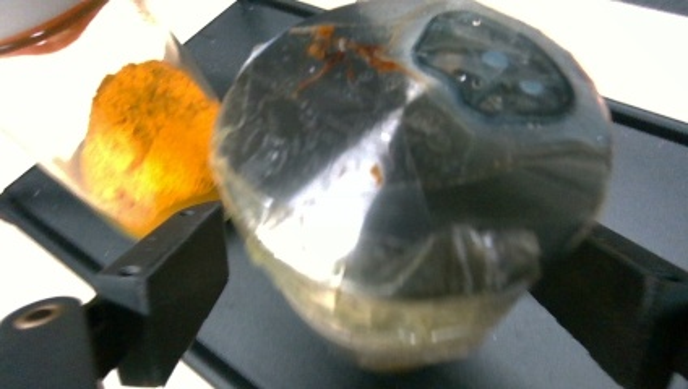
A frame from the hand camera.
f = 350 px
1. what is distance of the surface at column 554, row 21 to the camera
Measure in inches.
10.1
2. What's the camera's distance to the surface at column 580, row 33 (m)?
0.248
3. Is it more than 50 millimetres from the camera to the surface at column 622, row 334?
Yes
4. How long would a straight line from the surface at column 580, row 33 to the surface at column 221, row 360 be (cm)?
30.6
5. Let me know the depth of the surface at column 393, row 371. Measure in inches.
6.0
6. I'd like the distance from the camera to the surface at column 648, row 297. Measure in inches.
2.4
